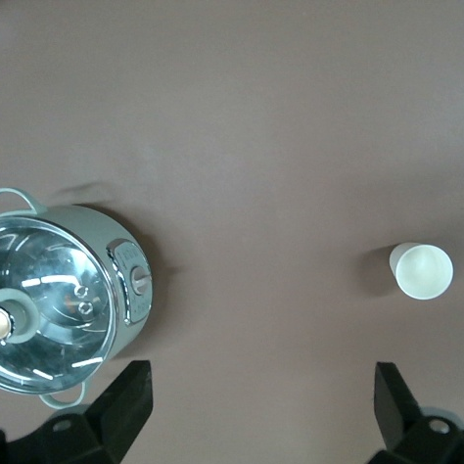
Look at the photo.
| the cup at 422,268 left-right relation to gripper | Right |
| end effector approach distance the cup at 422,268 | 0.380 m |
